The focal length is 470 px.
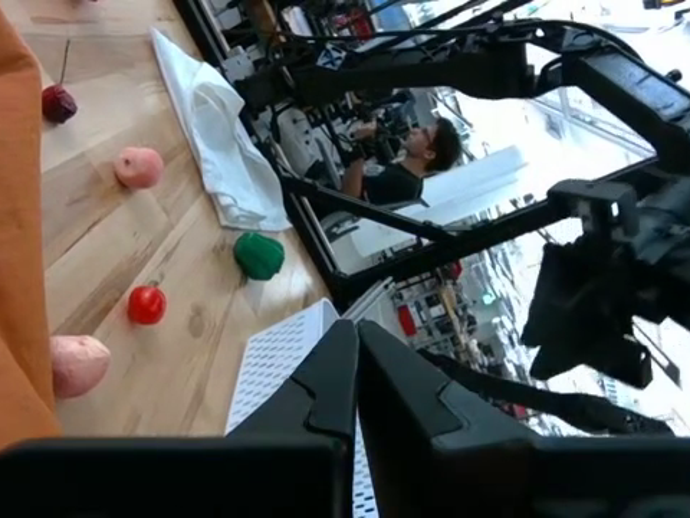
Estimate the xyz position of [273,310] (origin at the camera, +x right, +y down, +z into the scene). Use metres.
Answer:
(-0.085, 0.060, 0.545)

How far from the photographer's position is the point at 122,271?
11.93 inches

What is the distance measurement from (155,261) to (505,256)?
12.297 feet

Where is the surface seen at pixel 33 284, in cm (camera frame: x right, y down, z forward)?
(-13.3, 1.1, 19.1)

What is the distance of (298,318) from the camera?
1.382 feet

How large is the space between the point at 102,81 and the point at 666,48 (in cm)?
355.9

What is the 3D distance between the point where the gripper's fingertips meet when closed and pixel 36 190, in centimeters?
18.8

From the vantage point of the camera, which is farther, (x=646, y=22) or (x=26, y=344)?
(x=646, y=22)

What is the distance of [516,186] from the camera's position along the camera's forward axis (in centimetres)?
350.8

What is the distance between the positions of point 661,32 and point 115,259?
363.5 centimetres

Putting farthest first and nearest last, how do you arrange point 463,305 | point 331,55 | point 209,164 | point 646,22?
point 463,305 → point 646,22 → point 331,55 → point 209,164

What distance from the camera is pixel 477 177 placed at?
351.4cm

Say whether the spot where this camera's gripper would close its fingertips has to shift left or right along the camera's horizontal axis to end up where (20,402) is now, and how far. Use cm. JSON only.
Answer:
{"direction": "left", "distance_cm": 12.4}

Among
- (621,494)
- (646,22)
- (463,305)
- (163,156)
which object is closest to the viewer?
(621,494)

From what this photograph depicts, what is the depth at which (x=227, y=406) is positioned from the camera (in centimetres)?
37.3

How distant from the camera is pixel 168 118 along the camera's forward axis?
0.457 meters

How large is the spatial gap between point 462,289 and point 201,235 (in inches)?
139.76

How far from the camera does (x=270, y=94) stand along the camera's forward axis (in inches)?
26.85

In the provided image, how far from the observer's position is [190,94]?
0.495 meters

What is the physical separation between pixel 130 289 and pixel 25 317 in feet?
0.401

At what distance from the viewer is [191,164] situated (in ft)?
1.544

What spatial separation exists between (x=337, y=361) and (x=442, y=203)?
11.677 ft

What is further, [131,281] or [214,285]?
[214,285]

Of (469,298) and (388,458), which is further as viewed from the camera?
(469,298)

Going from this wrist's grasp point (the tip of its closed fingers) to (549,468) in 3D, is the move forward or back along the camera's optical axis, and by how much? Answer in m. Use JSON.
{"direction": "back", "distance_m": 0.074}

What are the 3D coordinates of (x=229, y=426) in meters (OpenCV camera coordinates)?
(-0.090, 0.130, 0.356)

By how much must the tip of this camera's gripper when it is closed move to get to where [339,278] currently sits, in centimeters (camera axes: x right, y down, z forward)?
(-1.5, 1.4, 71.0)
